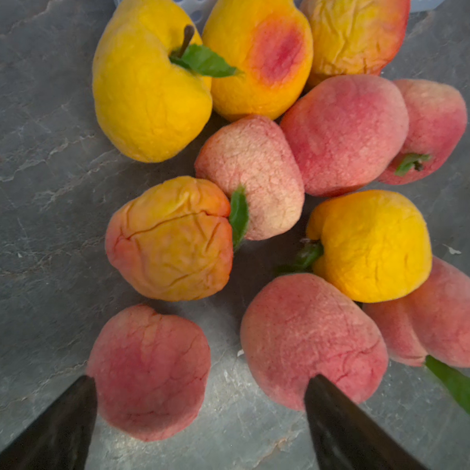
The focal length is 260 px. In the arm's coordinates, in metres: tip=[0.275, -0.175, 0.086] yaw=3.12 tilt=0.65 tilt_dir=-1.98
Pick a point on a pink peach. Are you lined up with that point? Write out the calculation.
Pink peach: pixel (149, 372)
Spot straight below the gripper: (183, 361)
Gap right in the picture: about -0.016 m
Gap up in the picture: about -0.001 m
Picture right, in the arm's axes = (cos(yaw), sin(yaw)) = (cos(3.12), sin(3.12)) = (-1.000, 0.022)
Picture up, in the arm's axes = (-sin(yaw), cos(yaw)) = (-0.022, -1.000)
Move = gap right * picture right + gap up * picture up = -0.016 * (-1.000, 0.022) + (-0.001) * (-0.022, -1.000) = (0.016, 0.001) m
Target = tip + move = (0.275, -0.175) + (0.016, 0.001) = (0.291, -0.174) m
Distance to move = sqrt(0.016^2 + 0.001^2) = 0.016 m
Lined up (within 0.02 m)? 0.016 < 0.02, so yes
